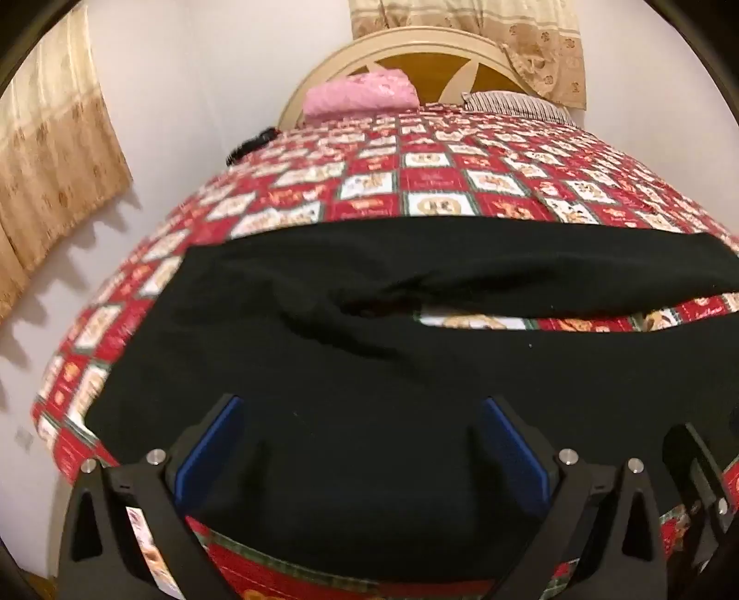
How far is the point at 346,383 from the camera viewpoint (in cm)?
15.6

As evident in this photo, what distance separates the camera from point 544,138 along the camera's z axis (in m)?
0.586

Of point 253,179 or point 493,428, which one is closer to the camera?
point 493,428

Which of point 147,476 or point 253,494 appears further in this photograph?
point 253,494

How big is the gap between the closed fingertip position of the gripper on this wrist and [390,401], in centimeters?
2.3

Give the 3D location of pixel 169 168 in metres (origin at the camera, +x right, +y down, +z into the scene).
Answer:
(-1.123, -0.855, 1.206)

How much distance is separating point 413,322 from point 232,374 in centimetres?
12.2

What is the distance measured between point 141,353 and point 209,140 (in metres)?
1.976

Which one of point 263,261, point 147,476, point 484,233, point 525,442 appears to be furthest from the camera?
point 263,261

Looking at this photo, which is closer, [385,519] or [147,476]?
[147,476]

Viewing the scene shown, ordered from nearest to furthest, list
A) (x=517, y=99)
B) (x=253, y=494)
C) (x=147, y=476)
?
1. (x=147, y=476)
2. (x=253, y=494)
3. (x=517, y=99)

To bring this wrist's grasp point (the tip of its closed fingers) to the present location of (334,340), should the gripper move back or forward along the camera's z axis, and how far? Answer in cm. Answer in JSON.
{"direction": "forward", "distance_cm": 4.3}

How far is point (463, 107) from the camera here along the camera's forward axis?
1.128m

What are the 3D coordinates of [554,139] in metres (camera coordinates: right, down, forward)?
(0.588, -0.534, 0.586)

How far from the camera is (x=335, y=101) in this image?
1.078 meters

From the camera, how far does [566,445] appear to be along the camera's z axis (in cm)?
10.4

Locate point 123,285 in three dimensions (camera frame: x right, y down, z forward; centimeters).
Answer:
(-37.0, -4.5, 32.3)

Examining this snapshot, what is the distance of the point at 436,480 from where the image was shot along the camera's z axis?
109 mm

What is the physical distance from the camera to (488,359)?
147 mm

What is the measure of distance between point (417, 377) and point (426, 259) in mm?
112

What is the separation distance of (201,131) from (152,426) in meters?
2.023

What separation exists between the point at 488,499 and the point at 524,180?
1.427 feet

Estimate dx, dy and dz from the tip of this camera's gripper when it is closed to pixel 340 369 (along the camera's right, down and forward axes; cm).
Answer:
(-1.2, -0.3, 3.3)

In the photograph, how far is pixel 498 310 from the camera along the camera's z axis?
0.591 ft

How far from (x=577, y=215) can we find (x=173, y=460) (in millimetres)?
424

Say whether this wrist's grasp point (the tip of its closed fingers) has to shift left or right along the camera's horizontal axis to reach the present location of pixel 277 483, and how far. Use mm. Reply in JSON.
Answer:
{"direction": "left", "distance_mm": 41}

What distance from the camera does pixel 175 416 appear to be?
0.149 meters
